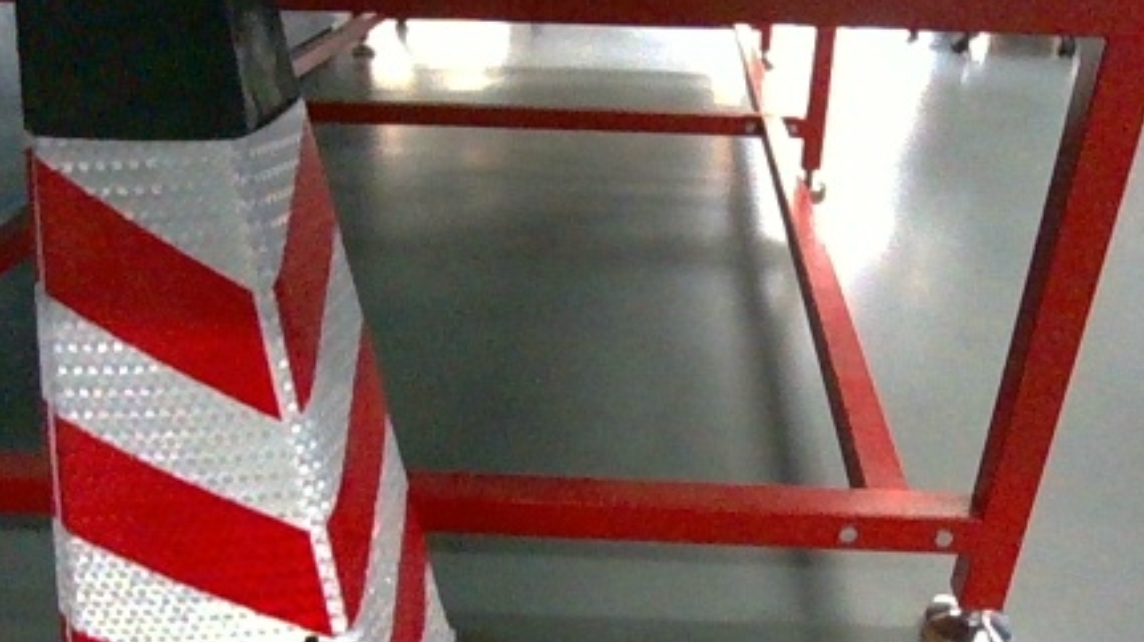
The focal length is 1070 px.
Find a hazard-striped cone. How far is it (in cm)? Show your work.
Position in the image: (232, 515)
Edges: (41, 330), (359, 306)
Apparent size = √((359 − 41)² + (330 − 306)²) = 319 px
Actual size ≈ 16.0 cm
Depth = focal length × actual size / apparent size = 1070 × 16.0 / 319 = 53.7 cm
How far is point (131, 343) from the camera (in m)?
0.500
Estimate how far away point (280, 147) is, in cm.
50.8
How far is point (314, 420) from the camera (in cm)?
53.3
